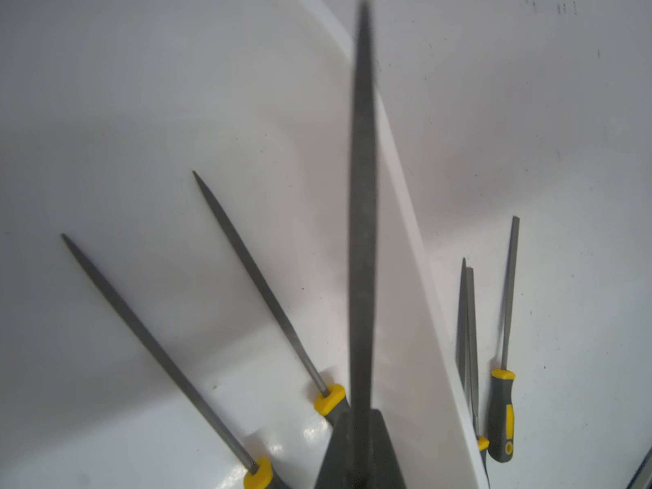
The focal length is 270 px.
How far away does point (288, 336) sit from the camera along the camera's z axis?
5.77 inches

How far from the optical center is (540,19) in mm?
256

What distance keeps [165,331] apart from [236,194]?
0.222ft

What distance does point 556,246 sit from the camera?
0.843 feet

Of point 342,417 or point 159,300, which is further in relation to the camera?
point 159,300

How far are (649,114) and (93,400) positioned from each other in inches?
24.49

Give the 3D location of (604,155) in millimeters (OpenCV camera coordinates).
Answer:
(317, -95, 300)

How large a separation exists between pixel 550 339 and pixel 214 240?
307mm

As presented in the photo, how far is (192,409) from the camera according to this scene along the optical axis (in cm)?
12.9

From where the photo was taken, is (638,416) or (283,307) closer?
(283,307)

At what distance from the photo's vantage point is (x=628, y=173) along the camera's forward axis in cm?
32.4

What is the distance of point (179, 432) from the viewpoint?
0.13m

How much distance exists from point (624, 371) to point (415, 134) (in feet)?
1.30

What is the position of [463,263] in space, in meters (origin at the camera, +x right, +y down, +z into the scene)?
(0.107, 0.014, 0.206)

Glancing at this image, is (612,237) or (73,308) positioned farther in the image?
(612,237)

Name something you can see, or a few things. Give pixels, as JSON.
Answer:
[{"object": "file", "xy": [363, 212]}]

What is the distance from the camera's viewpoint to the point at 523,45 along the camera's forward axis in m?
0.24

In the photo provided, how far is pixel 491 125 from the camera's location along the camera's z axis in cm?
22.4
